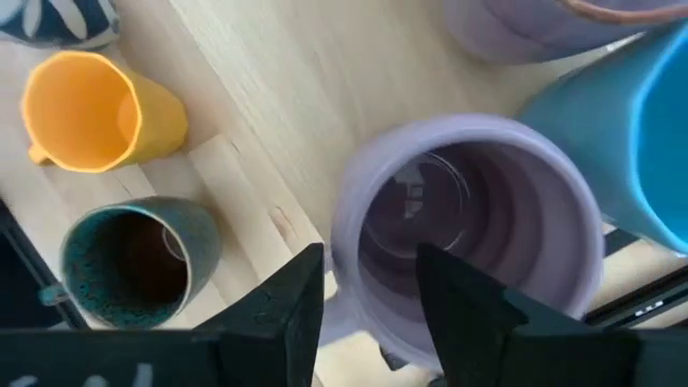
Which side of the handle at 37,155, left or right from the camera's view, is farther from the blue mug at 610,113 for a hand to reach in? left
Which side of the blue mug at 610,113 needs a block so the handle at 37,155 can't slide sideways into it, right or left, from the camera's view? left
